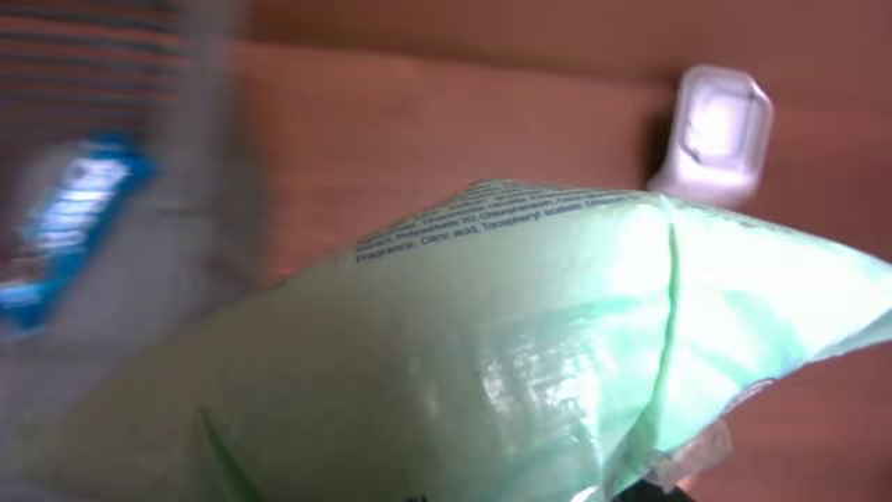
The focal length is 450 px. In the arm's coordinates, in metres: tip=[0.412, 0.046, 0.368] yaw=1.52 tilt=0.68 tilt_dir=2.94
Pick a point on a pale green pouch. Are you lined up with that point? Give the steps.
Pale green pouch: at (530, 347)
Going straight down, the gripper lands at: (443, 412)
Offset right in the picture ≈ 0.012 m
Offset up in the picture ≈ 0.014 m
Picture right, in the arm's axes = (cos(yaw), sin(yaw)) = (cos(1.52), sin(1.52)) = (0.051, 0.999)
Picture up, in the arm's axes = (-sin(yaw), cos(yaw)) = (-0.999, 0.051)
Move = offset right × picture right + offset up × picture up = 0.012 × (0.051, 0.999) + 0.014 × (-0.999, 0.051) = (-0.013, 0.013) m
New position = tip + move = (0.412, 0.046) + (-0.013, 0.013) = (0.399, 0.059) m
Length of the move = √((-0.013)² + 0.013²) = 0.018 m
Lined up (within 0.02 m)? 0.018 < 0.02, so yes
